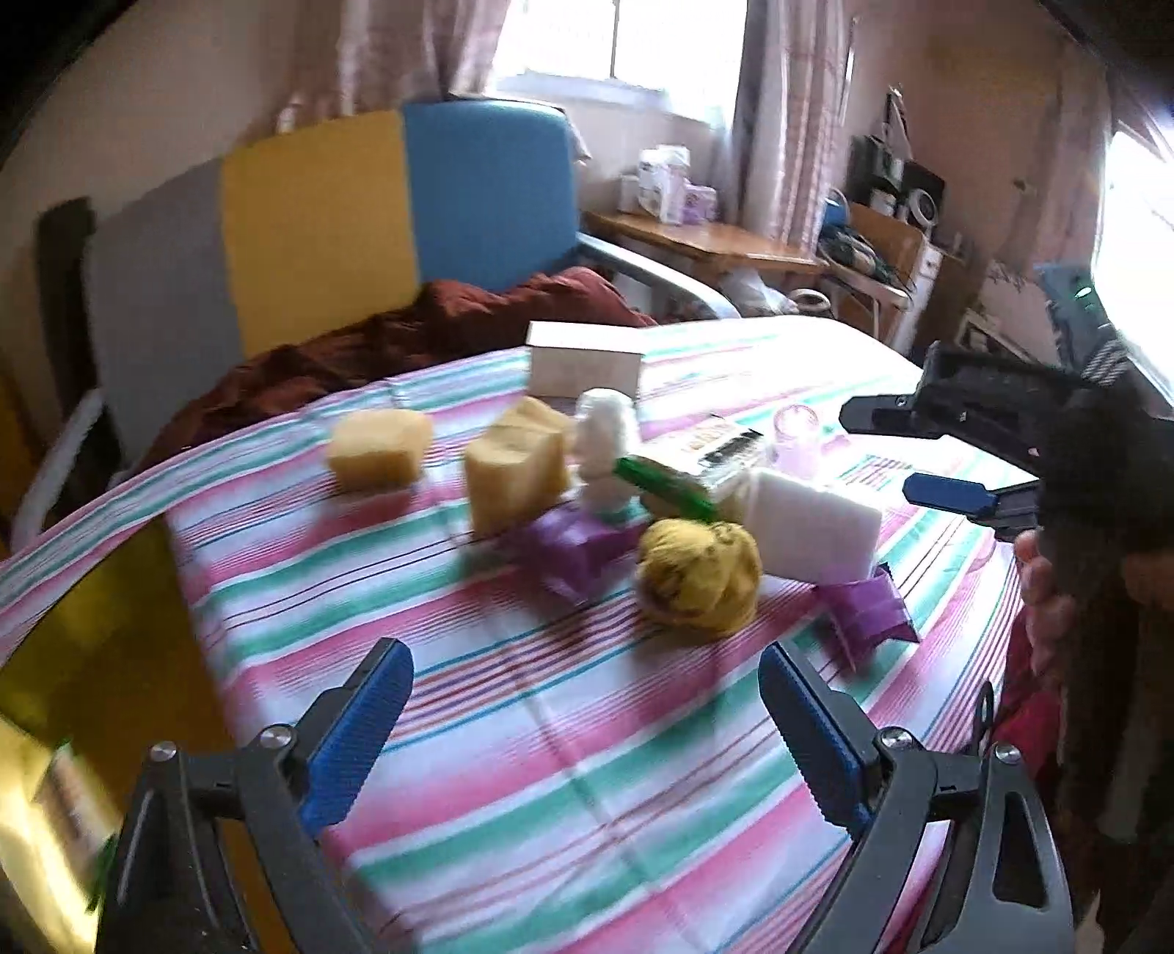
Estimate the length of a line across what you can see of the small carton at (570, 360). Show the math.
Physical span ~ 9.5 cm
Opposite edges: (530, 359), (642, 363)
Span in the image = sqrt((642 - 530)**2 + (363 - 359)**2) = 112 px
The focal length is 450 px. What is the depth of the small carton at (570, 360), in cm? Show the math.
Distance = focal length * physical span / span in the image = 450 * 9.5 / 112 = 38.2 cm
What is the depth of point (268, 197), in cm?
52.5
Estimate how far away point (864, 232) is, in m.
1.493
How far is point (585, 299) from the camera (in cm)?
50.2
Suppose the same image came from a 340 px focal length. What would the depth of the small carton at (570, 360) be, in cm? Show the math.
Distance = focal length * physical span / span in the image = 340 * 9.5 / 112 = 28.8 cm
